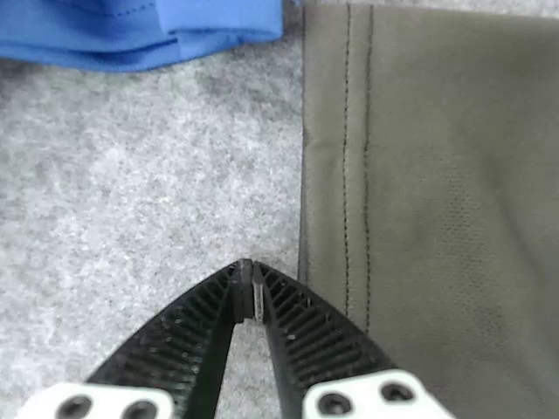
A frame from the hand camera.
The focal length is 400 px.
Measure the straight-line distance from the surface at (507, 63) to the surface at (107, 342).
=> 15.0 cm
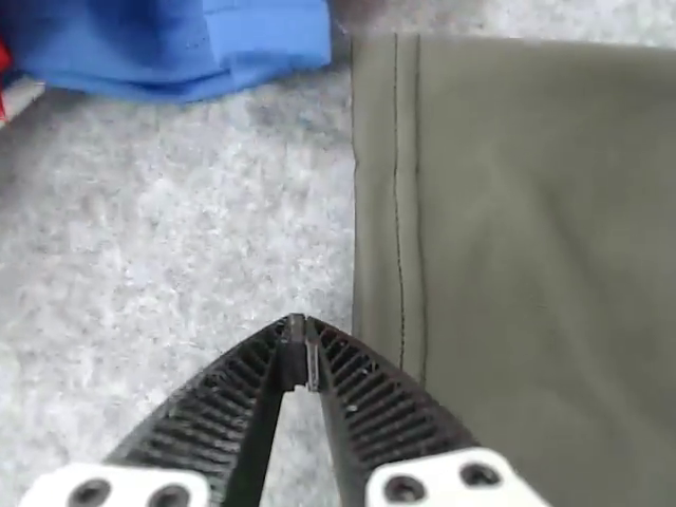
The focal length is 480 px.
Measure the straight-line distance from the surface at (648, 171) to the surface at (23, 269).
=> 19.0 cm
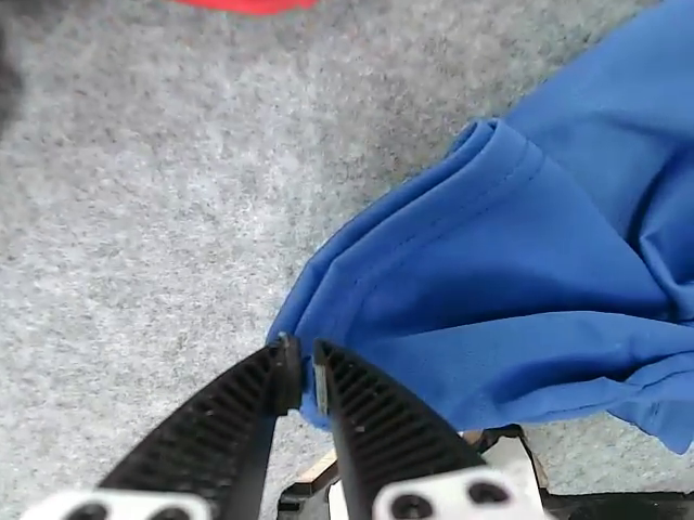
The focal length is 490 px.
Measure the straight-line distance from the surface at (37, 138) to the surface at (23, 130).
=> 0.4 cm
